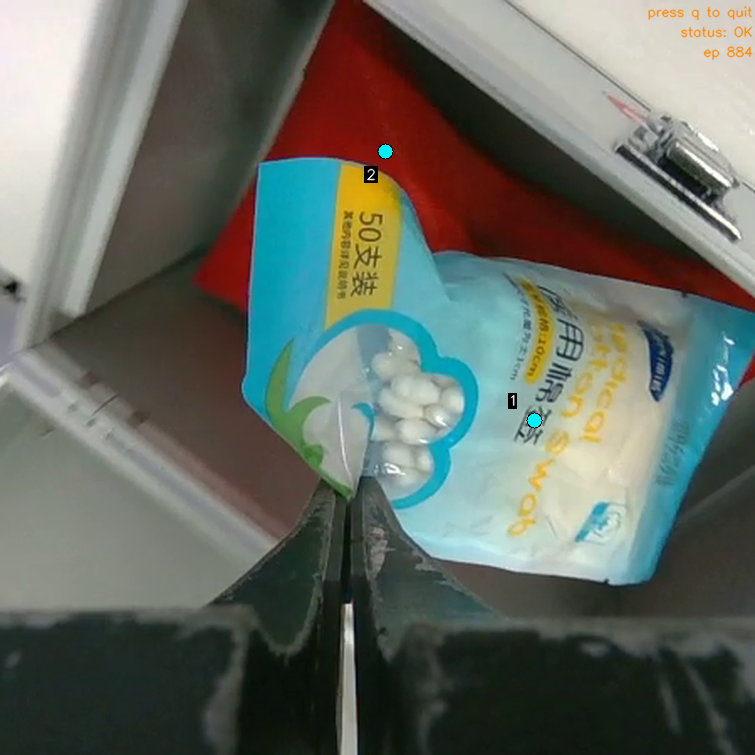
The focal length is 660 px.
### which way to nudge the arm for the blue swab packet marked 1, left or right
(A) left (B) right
(B) right

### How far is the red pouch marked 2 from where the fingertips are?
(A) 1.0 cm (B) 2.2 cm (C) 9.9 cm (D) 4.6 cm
(C) 9.9 cm

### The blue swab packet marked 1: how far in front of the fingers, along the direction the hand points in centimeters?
1.4 cm

